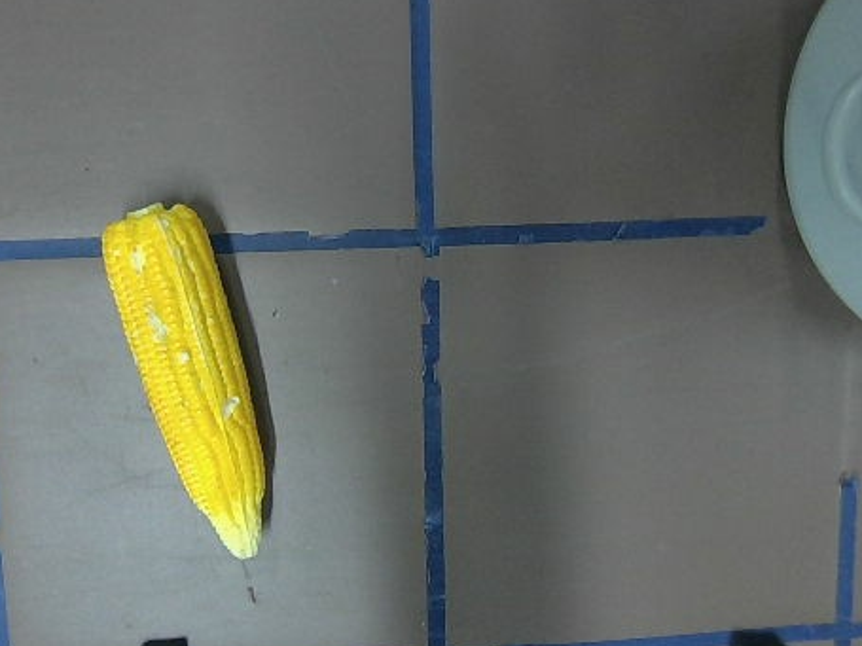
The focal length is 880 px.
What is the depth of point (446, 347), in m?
0.475
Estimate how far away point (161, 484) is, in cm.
47.6
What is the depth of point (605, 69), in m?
0.458
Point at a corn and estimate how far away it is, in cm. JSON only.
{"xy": [165, 285], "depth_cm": 41.1}
